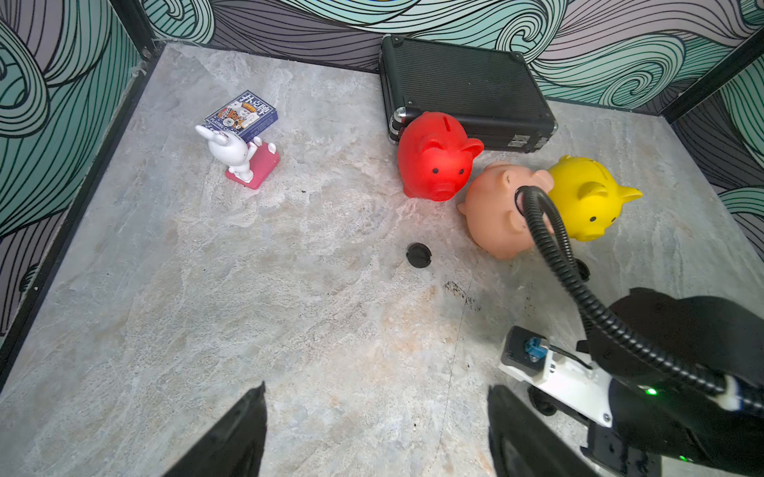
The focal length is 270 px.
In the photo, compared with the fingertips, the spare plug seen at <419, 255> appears higher.
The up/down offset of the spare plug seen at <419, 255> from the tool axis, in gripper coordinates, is 4in down.
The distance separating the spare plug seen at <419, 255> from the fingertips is 11in.
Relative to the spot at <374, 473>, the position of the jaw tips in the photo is higher.
